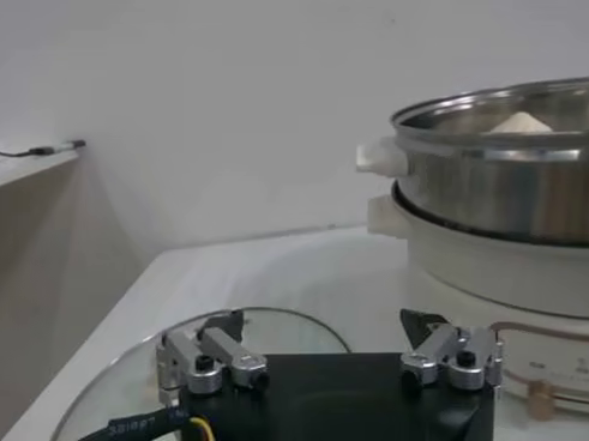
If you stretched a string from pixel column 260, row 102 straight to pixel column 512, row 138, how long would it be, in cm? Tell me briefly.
About 47.4 centimetres, straight-line.
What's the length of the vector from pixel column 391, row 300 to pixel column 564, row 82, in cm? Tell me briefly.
Just about 31.1 centimetres.
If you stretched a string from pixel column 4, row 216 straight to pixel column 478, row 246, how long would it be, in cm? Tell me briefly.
82.4 centimetres or so.
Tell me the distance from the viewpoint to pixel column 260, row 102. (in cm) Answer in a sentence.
The depth is 64.9 centimetres.
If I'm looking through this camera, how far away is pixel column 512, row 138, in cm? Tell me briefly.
Roughly 23.8 centimetres.
